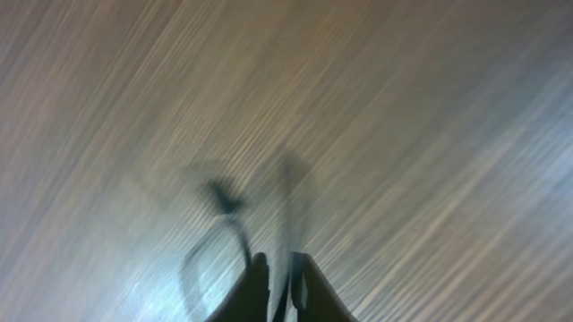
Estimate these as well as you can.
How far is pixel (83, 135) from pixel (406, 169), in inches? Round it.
About 11 in.

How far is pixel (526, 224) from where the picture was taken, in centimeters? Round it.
Roughly 18 cm.

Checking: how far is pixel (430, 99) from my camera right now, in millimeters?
Roughly 196 mm.

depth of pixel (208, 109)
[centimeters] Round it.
Looks like 24 cm.

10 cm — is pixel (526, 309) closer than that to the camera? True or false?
false

